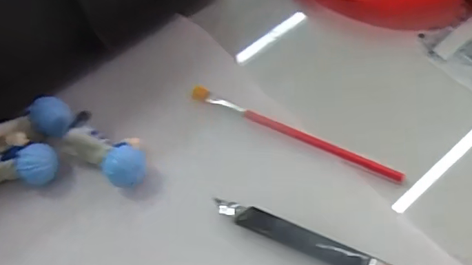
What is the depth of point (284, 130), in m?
0.352
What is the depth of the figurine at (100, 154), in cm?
33.7
